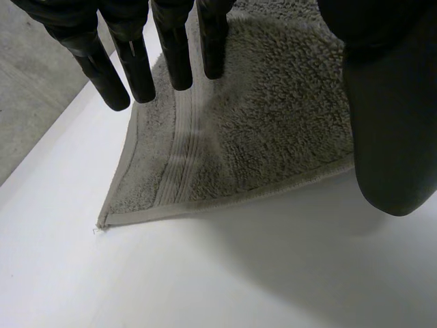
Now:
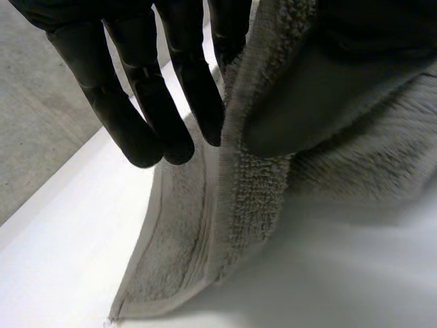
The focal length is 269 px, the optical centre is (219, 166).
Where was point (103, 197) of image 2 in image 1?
[91, 148]
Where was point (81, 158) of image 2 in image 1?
[65, 120]
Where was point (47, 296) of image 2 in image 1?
[52, 234]
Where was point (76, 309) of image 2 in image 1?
[80, 237]
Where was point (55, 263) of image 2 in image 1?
[54, 209]
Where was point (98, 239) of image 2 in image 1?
[92, 182]
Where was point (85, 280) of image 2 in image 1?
[85, 215]
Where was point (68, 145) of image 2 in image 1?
[49, 110]
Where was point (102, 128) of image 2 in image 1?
[81, 90]
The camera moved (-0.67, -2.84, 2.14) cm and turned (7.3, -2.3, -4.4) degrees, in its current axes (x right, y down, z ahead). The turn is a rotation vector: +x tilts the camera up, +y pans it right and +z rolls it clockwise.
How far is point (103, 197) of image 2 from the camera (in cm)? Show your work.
Same point in image 1: (91, 148)
Lens distortion: small
Without the rotation = (91, 148) rotated by (-7.3, 2.3, 4.4) degrees = (105, 173)
Parallax in y = 173 - 197 = -24 px
Pixels from centre = 173 - 166 = 7 px
Depth = (focal length * move down - pixels from centre * move ahead) / parallax = (269 * (-2.84) - 7 * 2.14) / (-24) = (-763.96 - 14.98) / (-24) = -778.94 / (-24) = 32.5 cm
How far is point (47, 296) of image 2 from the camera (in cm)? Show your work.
Same point in image 1: (52, 234)
Lens distortion: small
Without the rotation = (52, 234) rotated by (-7.3, 2.3, 4.4) degrees = (55, 257)
Parallax in y = 257 - 296 = -39 px
Pixels from centre = 257 - 166 = 91 px
Depth = (focal length * move down - pixels from centre * move ahead) / parallax = (269 * (-2.84) - 91 * 2.14) / (-39) = (-763.96 - 194.74) / (-39) = -958.7 / (-39) = 24.6 cm
